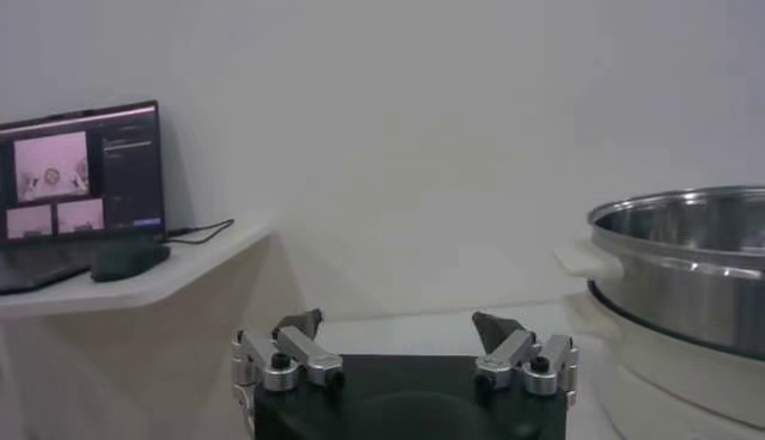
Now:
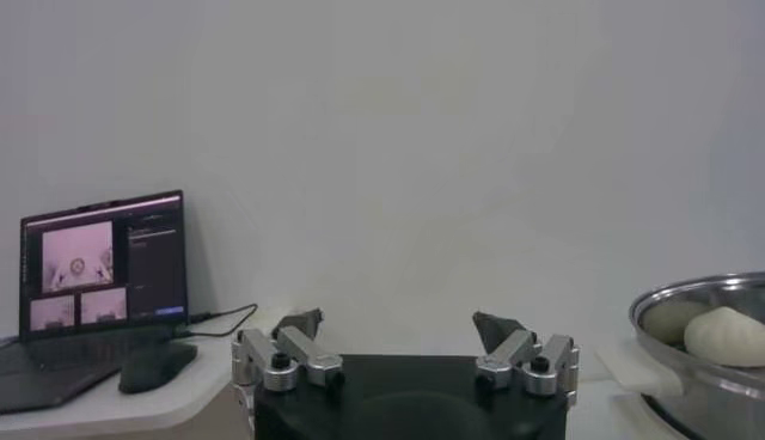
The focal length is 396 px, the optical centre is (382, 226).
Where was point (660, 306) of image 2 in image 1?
[620, 216]
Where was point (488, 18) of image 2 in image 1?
out of view
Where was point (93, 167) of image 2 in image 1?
[64, 75]
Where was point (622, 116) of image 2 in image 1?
[608, 37]
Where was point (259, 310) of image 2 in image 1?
[236, 224]
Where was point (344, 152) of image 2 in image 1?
[324, 67]
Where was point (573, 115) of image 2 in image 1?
[558, 34]
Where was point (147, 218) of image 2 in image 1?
[122, 128]
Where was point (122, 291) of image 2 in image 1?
[99, 202]
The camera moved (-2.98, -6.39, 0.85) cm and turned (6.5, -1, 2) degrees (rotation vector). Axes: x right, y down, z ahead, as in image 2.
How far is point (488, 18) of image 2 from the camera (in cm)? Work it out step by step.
In image 1: out of view, so can't triangulate
Depth ≈ 67.6 cm
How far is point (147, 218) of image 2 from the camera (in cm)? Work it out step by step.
In image 1: (122, 128)
Lens distortion: small
Corrected for the turn = (122, 128) rotated by (-6.5, 1, -2) degrees = (134, 184)
Shift in y = 184 - 218 = -34 px
Pixels from centre = 184 - 226 = -42 px
Depth = (focal length × move down - pixels from centre × move ahead) / shift = (396 × (-6.39) - (-42) × 0.85) / (-34) = (-2530.44 - (-35.7)) / (-34) = -2494.74 / (-34) = 73.4 cm
